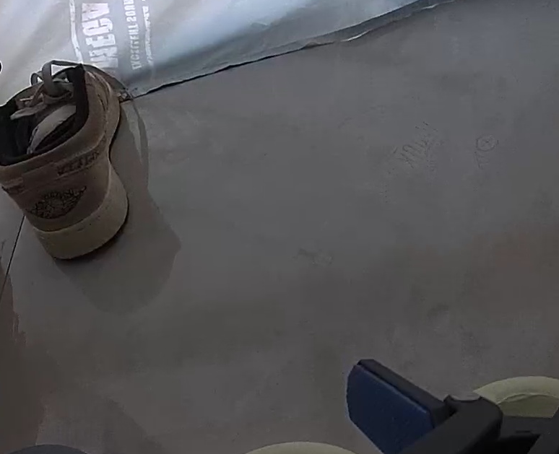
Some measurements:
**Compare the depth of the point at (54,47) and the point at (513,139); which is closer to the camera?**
point at (513,139)

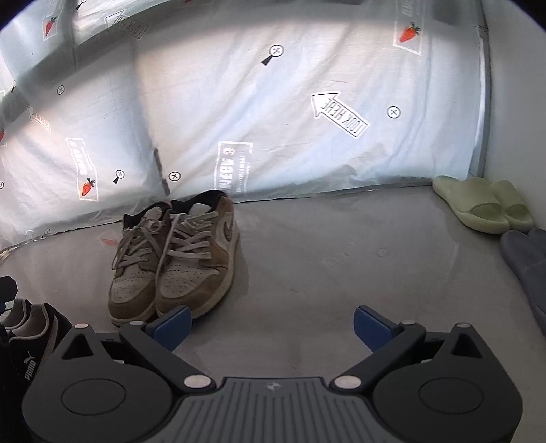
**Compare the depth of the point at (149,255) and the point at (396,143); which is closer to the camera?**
point at (149,255)

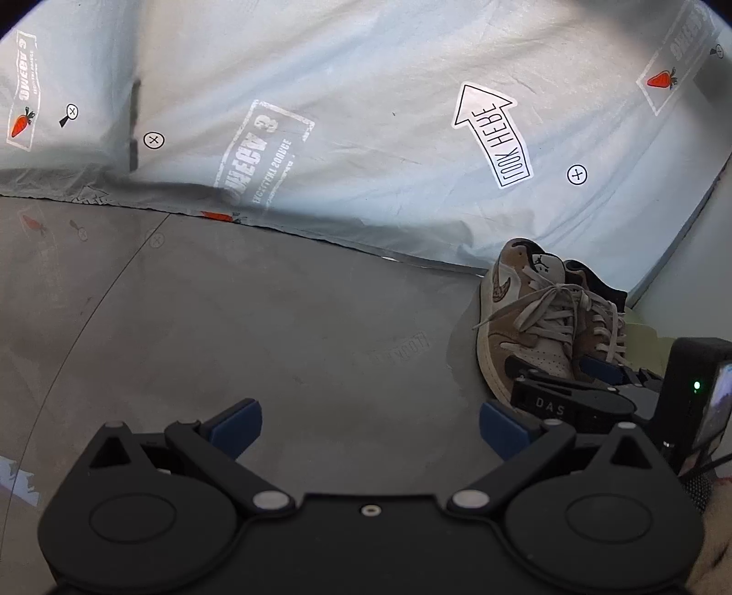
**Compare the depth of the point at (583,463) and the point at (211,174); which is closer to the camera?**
point at (583,463)

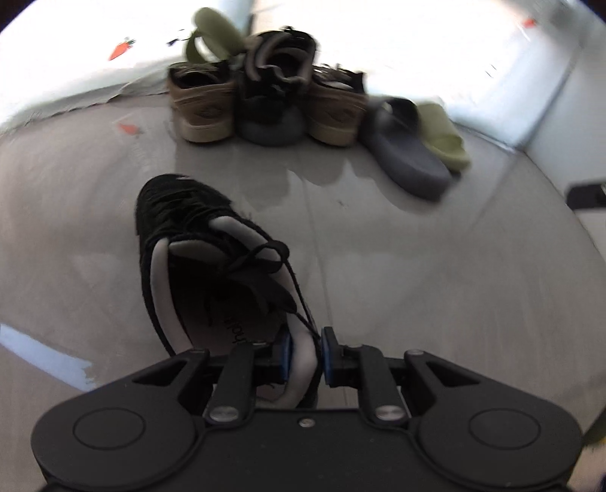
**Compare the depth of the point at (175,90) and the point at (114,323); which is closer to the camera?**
point at (114,323)

